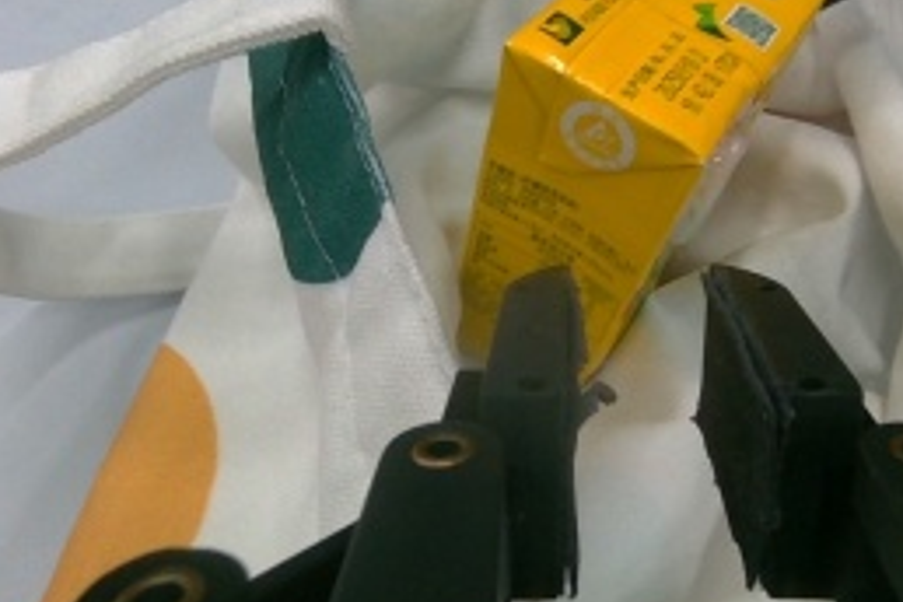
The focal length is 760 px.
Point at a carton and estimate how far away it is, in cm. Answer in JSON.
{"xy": [631, 127], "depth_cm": 12.6}
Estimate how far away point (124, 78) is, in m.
0.127
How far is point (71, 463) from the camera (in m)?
0.190
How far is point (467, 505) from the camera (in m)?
0.063
